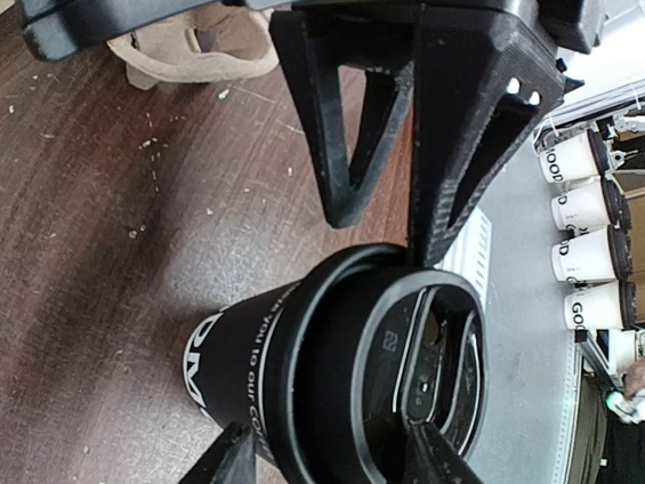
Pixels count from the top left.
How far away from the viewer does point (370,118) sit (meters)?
0.144 meters
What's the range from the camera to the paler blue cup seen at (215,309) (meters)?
I can't see the paler blue cup here.
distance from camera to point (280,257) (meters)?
0.223 meters
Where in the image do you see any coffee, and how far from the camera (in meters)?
(328,380), 0.084 meters
